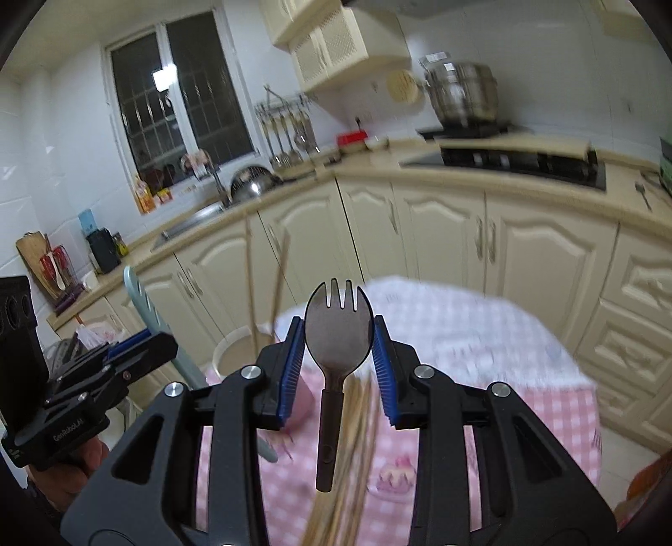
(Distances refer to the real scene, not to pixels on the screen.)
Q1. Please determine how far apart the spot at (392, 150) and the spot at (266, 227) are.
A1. 32.8 inches

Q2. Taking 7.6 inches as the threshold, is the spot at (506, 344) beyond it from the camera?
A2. Yes

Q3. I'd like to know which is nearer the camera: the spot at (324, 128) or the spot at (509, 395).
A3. The spot at (509, 395)

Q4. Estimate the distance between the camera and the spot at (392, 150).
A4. 54.7 inches

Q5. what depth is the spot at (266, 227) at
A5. 45.9 inches

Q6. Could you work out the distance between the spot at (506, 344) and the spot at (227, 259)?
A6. 43.6 inches

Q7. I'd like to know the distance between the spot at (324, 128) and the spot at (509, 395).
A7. 77.7 inches

